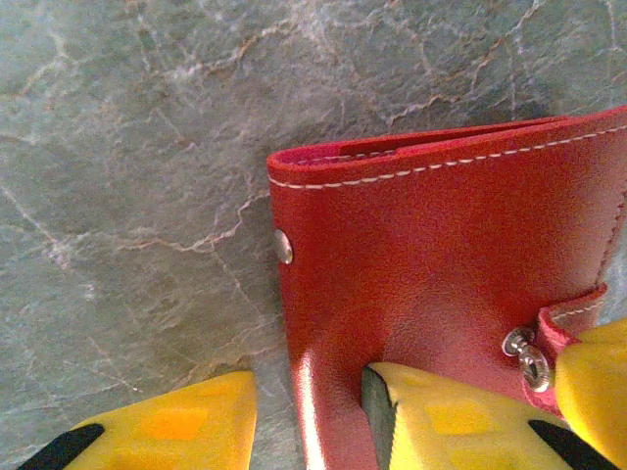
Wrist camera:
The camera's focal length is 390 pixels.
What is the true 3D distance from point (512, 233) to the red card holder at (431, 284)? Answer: 2.0 centimeters
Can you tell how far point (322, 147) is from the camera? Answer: 7.3 centimeters
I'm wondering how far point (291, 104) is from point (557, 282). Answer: 7.4 centimeters
